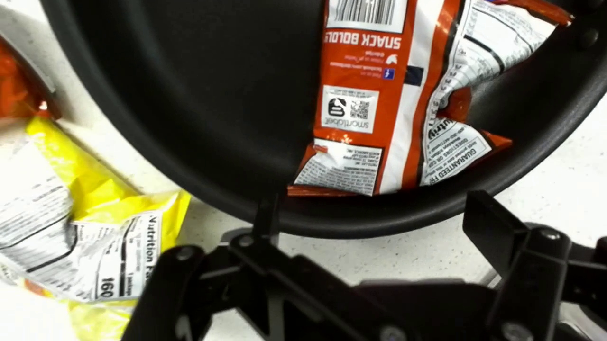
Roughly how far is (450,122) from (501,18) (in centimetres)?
5.4

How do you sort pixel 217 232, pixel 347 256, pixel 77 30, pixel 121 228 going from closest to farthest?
1. pixel 77 30
2. pixel 121 228
3. pixel 217 232
4. pixel 347 256

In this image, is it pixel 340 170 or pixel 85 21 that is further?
pixel 340 170

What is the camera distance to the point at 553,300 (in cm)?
7.6

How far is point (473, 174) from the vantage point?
0.690ft

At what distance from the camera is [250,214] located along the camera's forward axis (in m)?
0.18

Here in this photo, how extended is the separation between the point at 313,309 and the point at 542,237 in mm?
79

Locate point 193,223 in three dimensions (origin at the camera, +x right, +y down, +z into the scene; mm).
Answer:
(-82, 42, 251)

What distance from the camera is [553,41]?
0.21m

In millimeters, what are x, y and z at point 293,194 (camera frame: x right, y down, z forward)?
(-8, 18, 214)

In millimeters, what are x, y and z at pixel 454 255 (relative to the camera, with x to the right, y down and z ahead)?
(129, 78, 302)

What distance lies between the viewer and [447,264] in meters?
0.30

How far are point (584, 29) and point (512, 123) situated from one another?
0.200 feet

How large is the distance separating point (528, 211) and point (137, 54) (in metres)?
0.31

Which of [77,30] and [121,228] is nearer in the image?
[77,30]

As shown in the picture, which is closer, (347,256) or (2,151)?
(2,151)

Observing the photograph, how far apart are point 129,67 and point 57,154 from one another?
7.2 centimetres

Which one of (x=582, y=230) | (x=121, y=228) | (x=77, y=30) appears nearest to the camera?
(x=77, y=30)

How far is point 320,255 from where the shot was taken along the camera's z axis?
28.0 centimetres

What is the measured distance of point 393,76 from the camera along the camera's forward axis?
0.596 feet

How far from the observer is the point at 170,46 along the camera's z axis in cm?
19.2

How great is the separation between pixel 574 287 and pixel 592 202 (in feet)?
0.84

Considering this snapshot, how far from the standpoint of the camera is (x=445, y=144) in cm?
19.0
